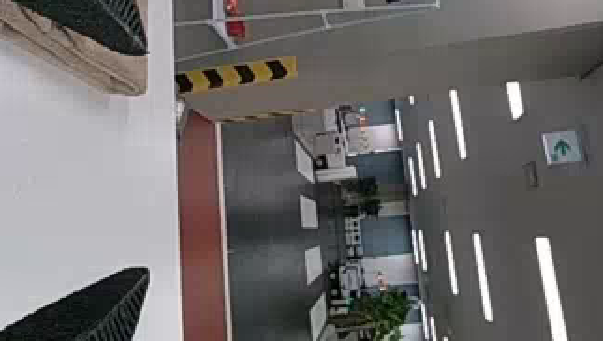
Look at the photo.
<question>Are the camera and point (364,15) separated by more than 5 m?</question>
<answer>nope</answer>
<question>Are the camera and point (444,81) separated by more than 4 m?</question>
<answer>nope</answer>
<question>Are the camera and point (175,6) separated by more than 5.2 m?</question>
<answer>nope</answer>
